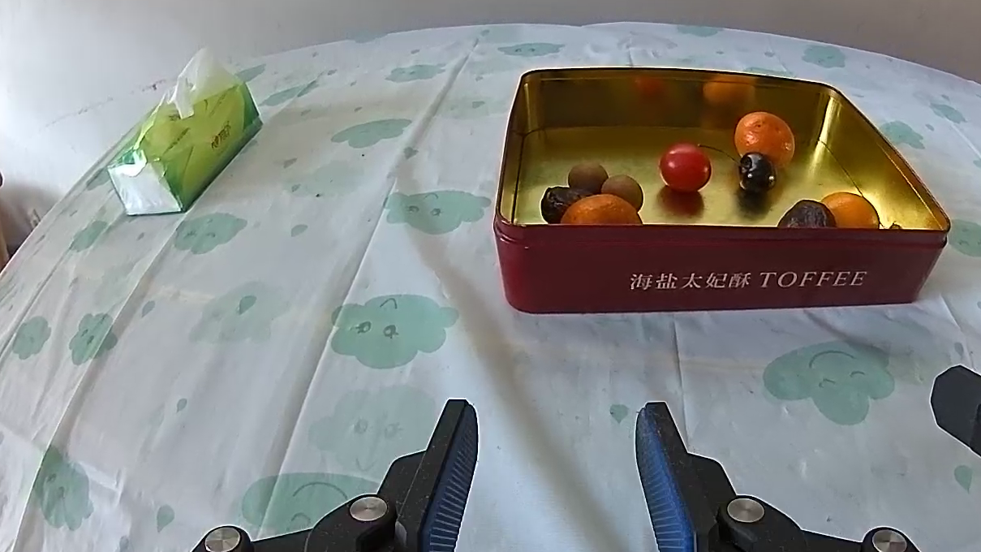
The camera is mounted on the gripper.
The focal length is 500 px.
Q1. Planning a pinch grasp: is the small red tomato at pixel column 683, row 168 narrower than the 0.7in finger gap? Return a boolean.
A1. False

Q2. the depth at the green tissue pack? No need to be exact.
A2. About 13in

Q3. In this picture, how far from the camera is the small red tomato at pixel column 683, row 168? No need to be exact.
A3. About 11in

